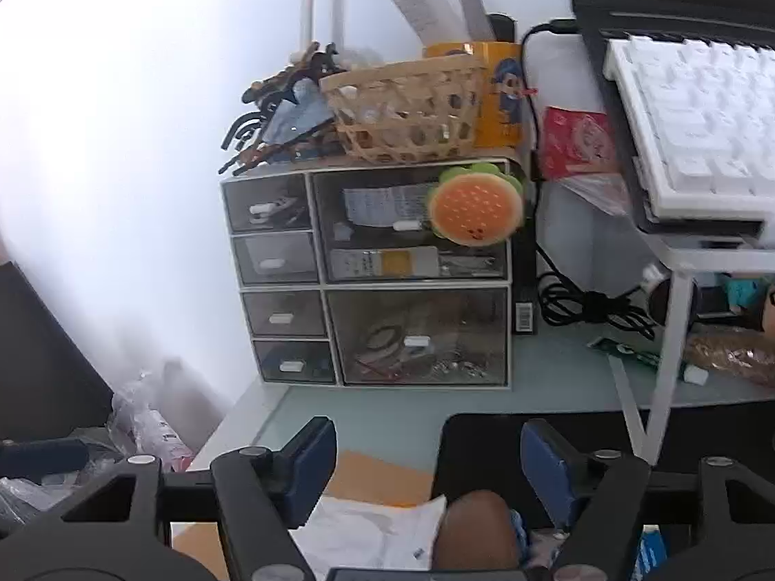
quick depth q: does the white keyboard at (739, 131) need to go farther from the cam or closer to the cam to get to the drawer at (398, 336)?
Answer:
Farther.
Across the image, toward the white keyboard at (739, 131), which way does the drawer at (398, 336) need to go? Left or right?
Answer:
Right.
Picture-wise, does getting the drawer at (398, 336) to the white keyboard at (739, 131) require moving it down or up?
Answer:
Up.
